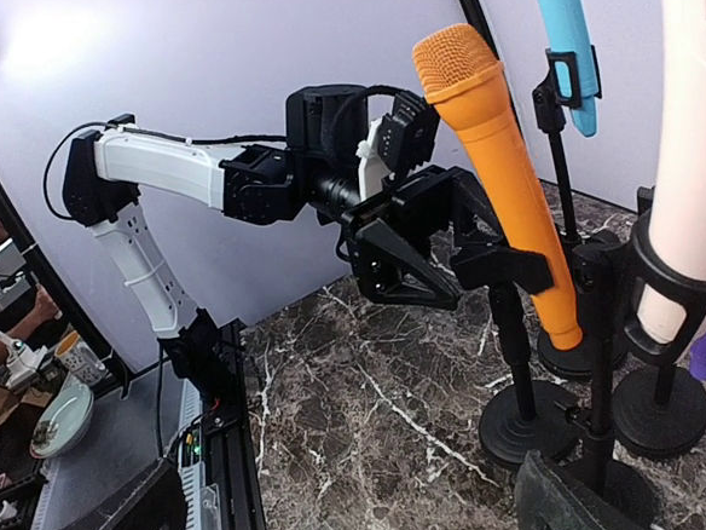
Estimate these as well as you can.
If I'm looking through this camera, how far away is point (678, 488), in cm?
24.6
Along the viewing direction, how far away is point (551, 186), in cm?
78.6
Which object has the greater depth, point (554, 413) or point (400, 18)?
point (400, 18)
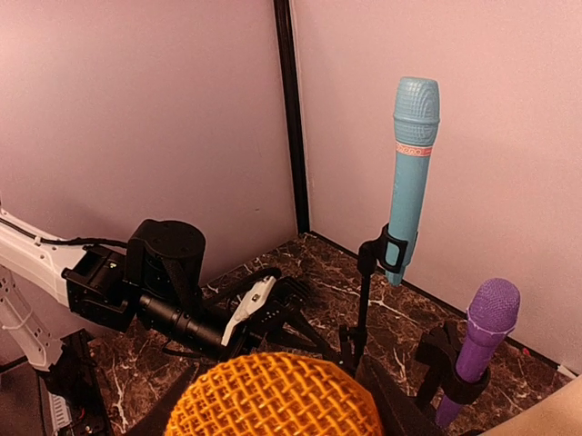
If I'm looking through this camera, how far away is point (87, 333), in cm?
64.2
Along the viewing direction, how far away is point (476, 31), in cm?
38.6
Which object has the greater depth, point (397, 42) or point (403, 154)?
point (397, 42)
